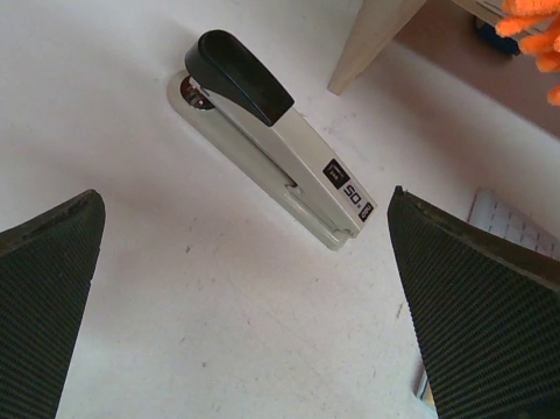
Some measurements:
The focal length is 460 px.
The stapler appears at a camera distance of 26 centimetres.
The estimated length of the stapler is 14 centimetres.
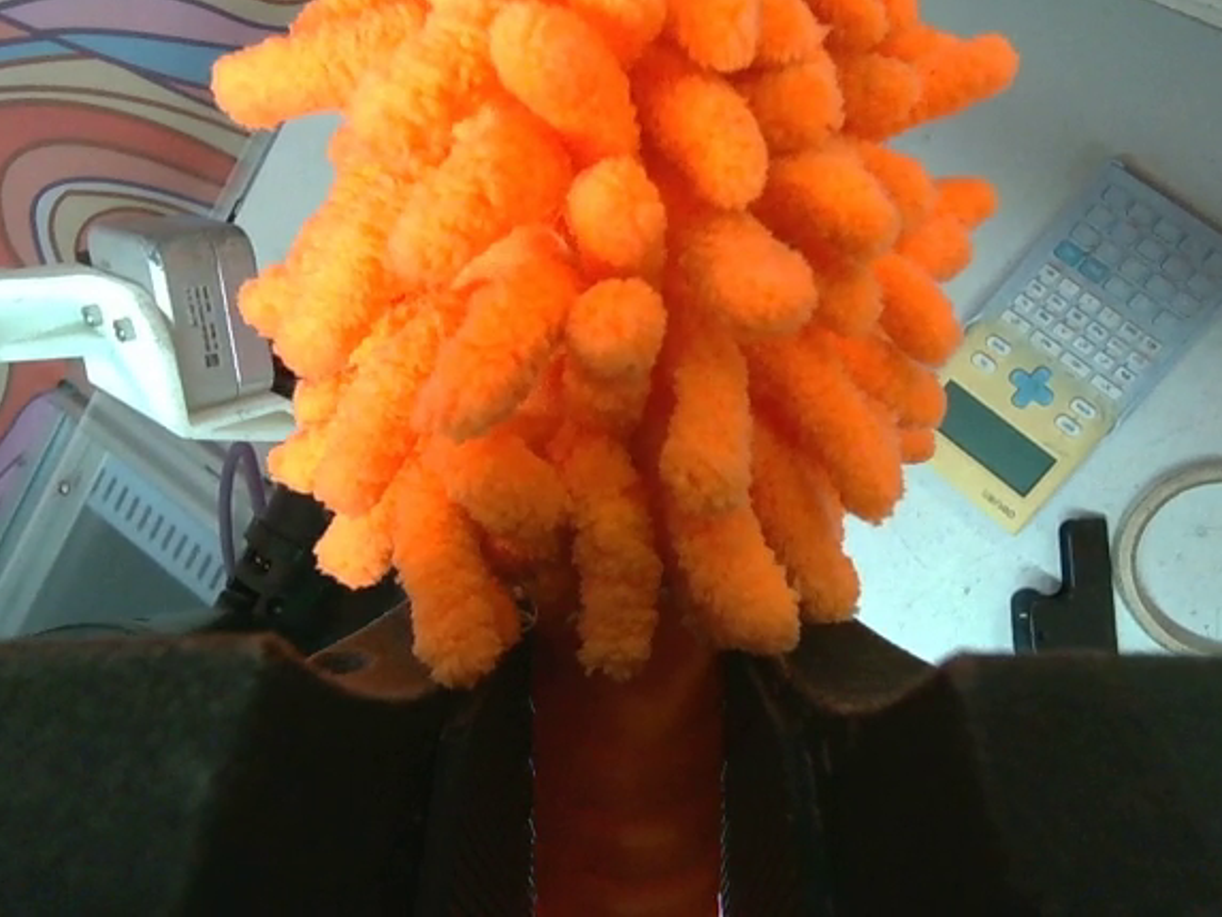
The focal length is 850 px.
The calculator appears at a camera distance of 38 centimetres.
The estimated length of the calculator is 16 centimetres.
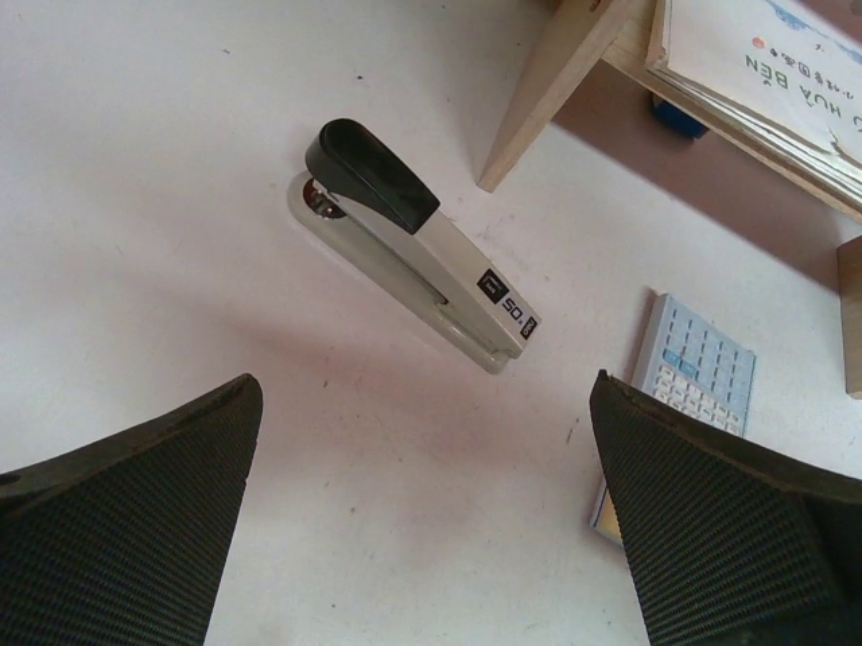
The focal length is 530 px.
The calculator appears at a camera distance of 33 centimetres.
